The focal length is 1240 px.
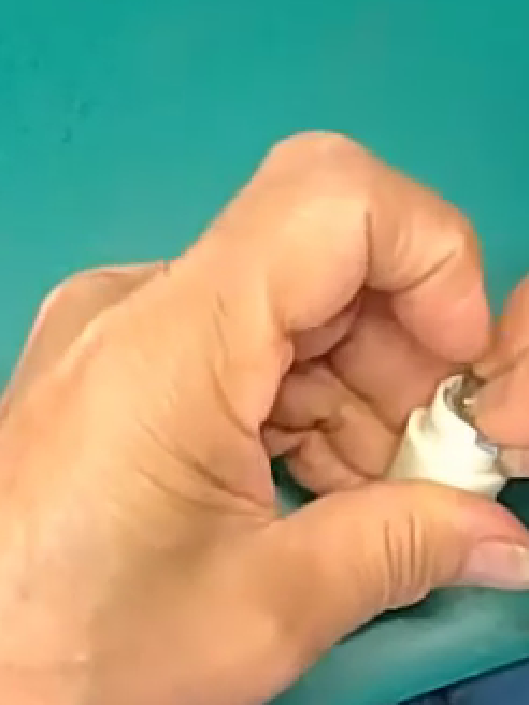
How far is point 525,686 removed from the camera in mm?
486

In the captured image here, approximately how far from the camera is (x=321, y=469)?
0.246 m

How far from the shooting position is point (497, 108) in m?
0.300

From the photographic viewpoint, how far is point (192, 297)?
183 mm

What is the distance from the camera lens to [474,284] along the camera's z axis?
199mm

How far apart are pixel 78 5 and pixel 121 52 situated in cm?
1.6

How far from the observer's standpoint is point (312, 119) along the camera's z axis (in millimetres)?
298

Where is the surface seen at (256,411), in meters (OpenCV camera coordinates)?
(-0.001, 0.009, 0.186)

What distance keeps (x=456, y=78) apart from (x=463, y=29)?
0.044ft

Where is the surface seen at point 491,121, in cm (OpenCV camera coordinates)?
(5.5, -5.5, 29.9)

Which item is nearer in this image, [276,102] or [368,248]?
[368,248]

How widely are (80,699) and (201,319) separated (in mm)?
61

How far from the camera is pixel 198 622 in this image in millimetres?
190

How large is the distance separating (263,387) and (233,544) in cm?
2.8

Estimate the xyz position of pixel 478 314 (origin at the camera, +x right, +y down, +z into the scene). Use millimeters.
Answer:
(35, -6, 202)

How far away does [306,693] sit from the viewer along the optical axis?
0.274 meters

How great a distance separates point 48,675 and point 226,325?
0.197 feet

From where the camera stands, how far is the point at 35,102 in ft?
0.983
